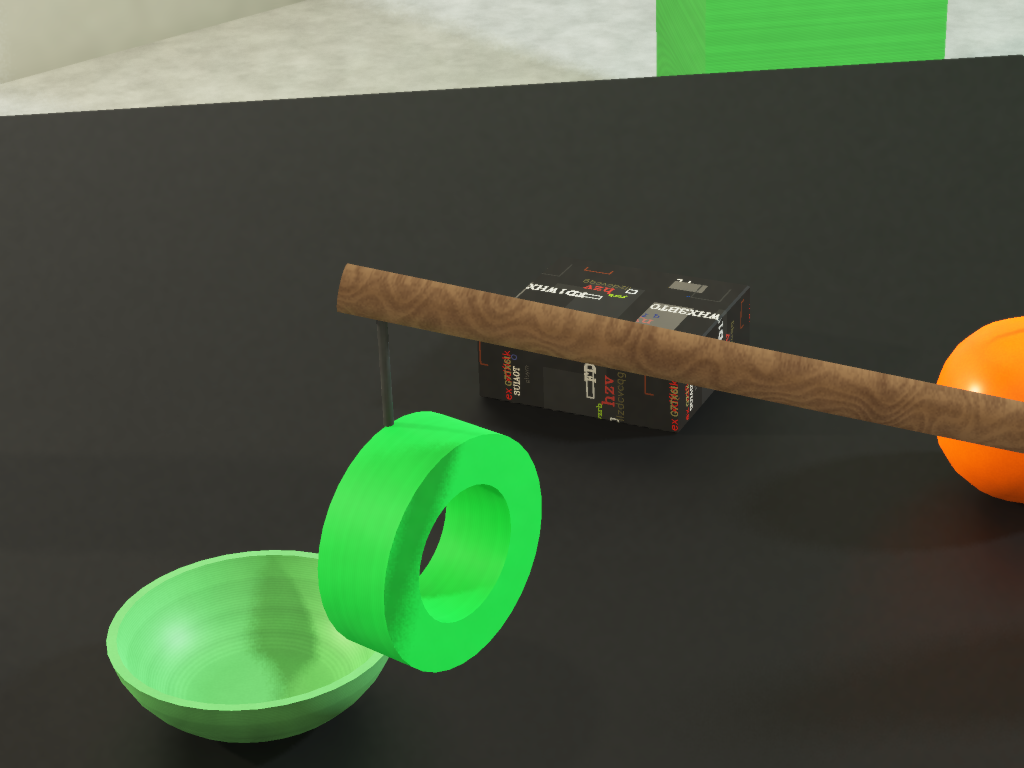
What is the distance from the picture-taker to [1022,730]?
63.1 cm

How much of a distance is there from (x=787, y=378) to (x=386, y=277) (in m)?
0.09

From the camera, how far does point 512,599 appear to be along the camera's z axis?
49.6cm

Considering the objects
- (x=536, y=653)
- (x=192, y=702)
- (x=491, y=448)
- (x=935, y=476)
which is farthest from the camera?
(x=935, y=476)

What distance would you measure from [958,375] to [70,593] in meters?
0.31

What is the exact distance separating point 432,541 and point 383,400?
275mm

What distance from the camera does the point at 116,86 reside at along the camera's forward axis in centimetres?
321.0

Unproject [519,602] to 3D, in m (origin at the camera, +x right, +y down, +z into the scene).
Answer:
(0.002, 0.071, 0.703)

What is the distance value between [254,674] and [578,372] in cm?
20.3

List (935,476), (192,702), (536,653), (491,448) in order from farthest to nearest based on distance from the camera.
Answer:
1. (935,476)
2. (536,653)
3. (192,702)
4. (491,448)

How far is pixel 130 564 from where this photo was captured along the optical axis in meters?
0.73

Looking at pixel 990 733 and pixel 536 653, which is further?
pixel 536 653

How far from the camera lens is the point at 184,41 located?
3.40m

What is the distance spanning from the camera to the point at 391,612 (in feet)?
1.51

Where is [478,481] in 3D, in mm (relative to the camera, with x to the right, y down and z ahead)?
(-7, 21, 473)

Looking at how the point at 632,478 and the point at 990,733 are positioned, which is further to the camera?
the point at 632,478

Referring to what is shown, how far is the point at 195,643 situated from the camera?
67.3 cm

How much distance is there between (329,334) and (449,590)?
0.41m

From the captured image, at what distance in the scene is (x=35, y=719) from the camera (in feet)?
2.15

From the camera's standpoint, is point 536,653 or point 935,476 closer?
point 536,653

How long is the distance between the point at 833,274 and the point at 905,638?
11.16 inches

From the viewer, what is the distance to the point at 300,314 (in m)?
0.91

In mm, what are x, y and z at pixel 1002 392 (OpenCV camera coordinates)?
(163, 3, 717)
